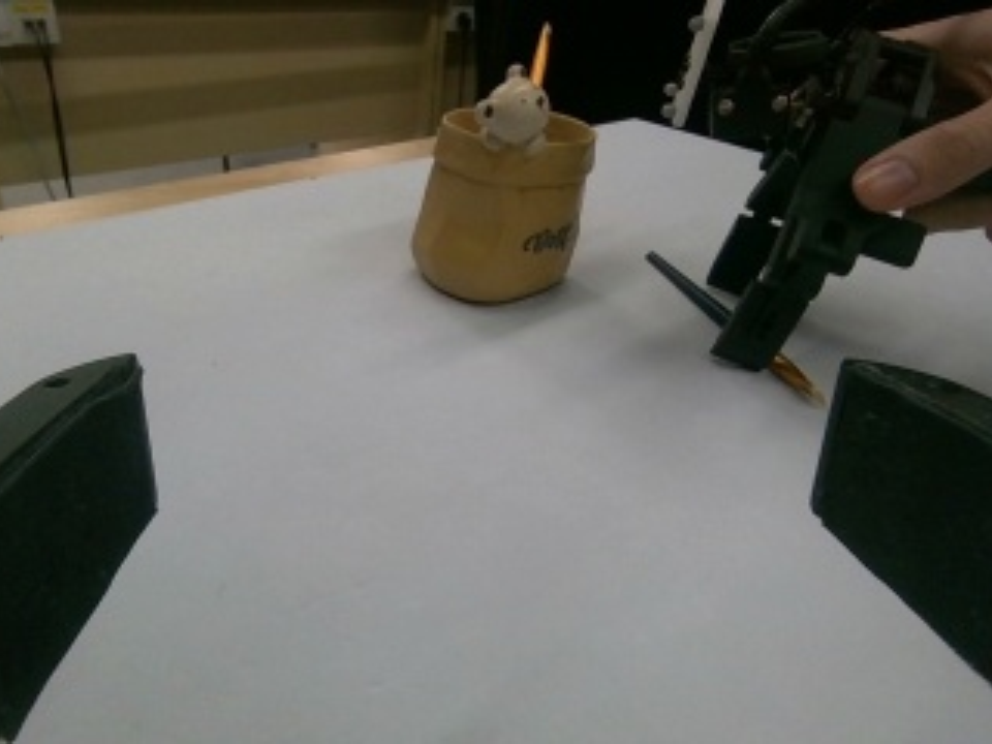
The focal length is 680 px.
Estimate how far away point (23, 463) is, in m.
0.066
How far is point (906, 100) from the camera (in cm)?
23.8
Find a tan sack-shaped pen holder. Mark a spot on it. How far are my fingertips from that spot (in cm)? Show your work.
Where the fingertips would meet: at (472, 384), depth ≈ 11.2 cm
Tan sack-shaped pen holder: at (497, 230), depth ≈ 30.7 cm
Forward = object depth - fingertip depth = 30.7 - 11.2 = 19.5 cm
Right of the fingertips ≈ 2.9 cm
Down from the fingertips ≈ -6.6 cm
Straight-line distance = √(forward² + right² + down²) = √(19.5² + 2.9² + (-6.6)²) = 20.8 cm
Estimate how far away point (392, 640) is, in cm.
17.4
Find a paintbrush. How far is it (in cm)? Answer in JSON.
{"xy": [782, 367], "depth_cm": 28.8}
